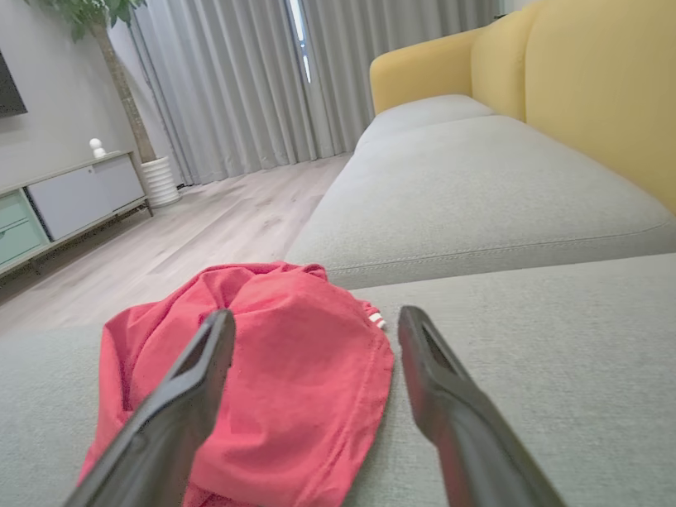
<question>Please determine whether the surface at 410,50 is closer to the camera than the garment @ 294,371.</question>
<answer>No.</answer>
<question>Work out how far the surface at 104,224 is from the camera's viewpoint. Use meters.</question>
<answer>2.999m.</answer>
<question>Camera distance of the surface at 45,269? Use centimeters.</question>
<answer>226.3cm.</answer>
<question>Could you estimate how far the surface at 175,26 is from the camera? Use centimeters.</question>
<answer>343.6cm.</answer>
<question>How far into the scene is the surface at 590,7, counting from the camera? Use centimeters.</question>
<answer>87.1cm.</answer>
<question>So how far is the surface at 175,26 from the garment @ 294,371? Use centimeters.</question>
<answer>397.5cm.</answer>
